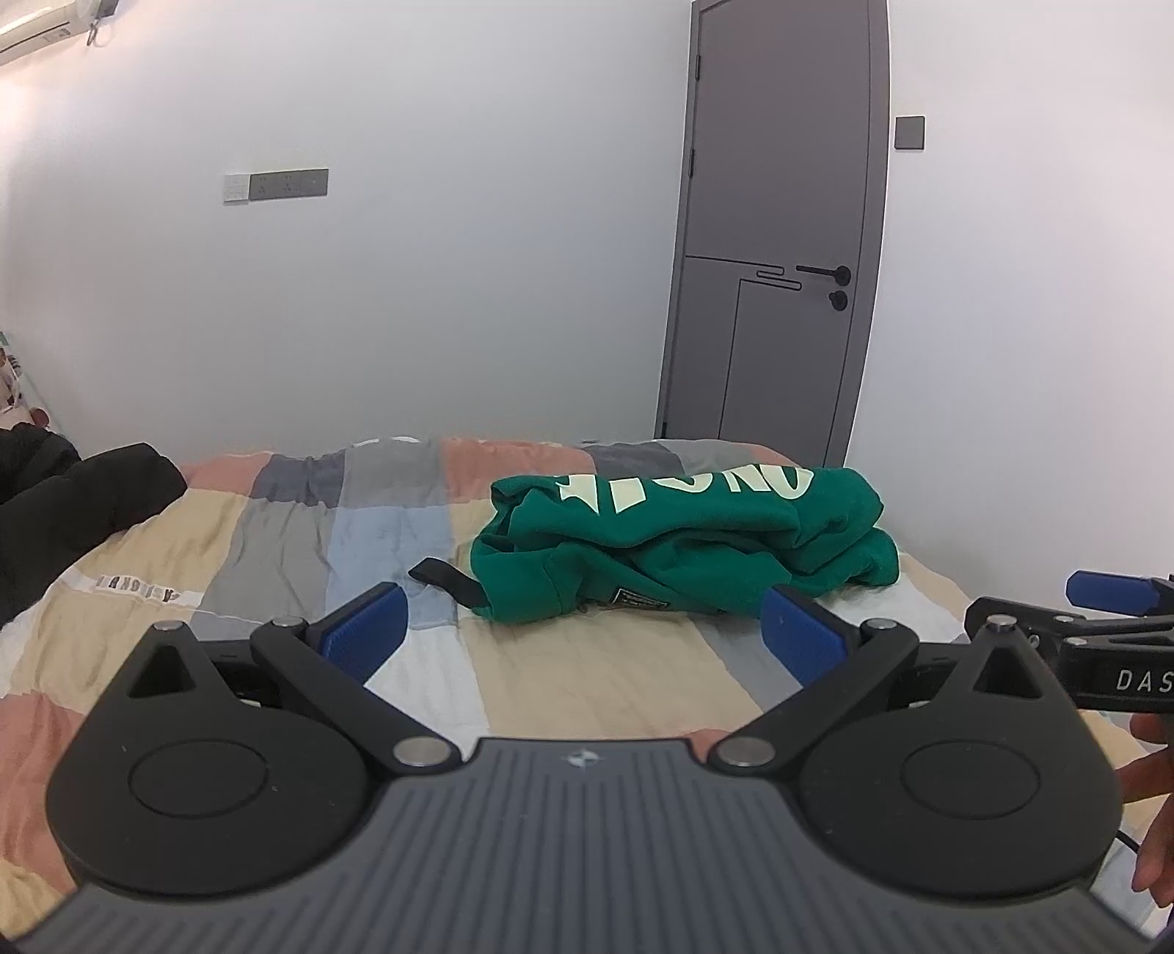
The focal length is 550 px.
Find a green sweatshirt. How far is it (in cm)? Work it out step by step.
Location: (683, 544)
Edges: (674, 477), (681, 611)
Size in the image = sqrt((681 - 674)^2 + (611 - 477)^2) = 134 px
Real size: about 15.3 cm
Distance = focal length * real size / size in the image = 550 * 15.3 / 134 = 62.8 cm
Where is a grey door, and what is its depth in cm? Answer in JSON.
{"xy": [771, 243], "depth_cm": 141.9}
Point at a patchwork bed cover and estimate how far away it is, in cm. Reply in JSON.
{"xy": [588, 676], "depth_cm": 51.4}
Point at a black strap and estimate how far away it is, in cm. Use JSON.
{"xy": [445, 577], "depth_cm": 59.3}
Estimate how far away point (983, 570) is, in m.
0.88
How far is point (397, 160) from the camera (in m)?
1.42
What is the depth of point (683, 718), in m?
0.46
